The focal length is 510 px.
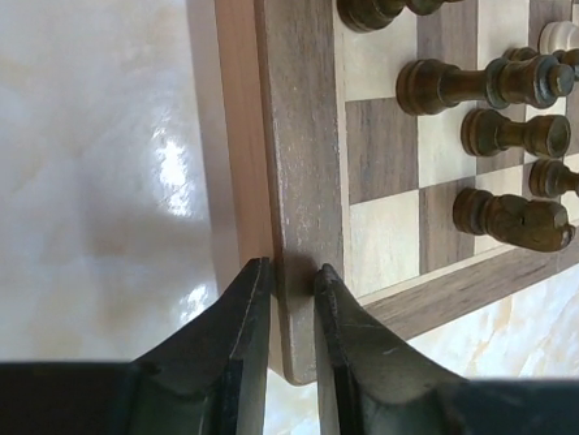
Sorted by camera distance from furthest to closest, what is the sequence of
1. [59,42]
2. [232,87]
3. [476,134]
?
[476,134], [232,87], [59,42]

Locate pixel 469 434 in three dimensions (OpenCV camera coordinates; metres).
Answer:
(0.011, 0.013, 0.031)

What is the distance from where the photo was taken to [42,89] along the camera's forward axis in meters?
0.12

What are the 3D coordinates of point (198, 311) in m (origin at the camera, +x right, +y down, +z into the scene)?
(-0.028, 0.029, 0.158)

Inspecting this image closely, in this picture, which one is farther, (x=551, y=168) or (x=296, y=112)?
(x=551, y=168)

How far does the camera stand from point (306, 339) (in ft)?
0.49

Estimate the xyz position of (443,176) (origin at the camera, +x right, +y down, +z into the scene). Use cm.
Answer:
(5.3, -1.4, 17.6)

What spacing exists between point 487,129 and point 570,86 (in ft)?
0.11

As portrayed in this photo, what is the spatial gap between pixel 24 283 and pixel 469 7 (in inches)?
6.40

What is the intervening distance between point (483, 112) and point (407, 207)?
0.04m

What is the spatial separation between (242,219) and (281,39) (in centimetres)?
5.4

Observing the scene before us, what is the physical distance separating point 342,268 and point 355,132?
0.04 meters

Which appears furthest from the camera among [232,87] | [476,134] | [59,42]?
[476,134]

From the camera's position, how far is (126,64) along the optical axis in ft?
0.44

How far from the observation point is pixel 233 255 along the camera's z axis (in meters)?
0.16

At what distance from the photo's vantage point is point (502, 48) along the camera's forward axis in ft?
0.61

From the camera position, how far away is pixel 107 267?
0.457ft

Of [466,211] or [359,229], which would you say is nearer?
[359,229]

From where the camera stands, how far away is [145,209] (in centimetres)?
14.3

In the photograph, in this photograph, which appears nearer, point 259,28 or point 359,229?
point 259,28

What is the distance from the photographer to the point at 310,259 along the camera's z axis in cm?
14.5

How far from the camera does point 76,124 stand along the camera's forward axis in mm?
128

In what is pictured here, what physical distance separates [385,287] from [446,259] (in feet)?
0.10
